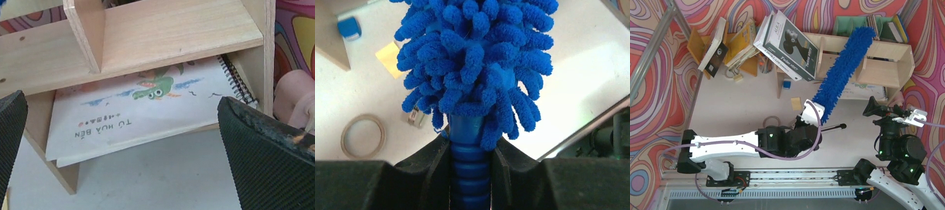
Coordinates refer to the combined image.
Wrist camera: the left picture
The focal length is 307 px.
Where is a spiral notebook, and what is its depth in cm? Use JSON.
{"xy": [141, 101], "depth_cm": 45.3}
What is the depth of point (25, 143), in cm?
64.6
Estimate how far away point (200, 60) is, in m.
0.476
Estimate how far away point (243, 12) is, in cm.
36.3
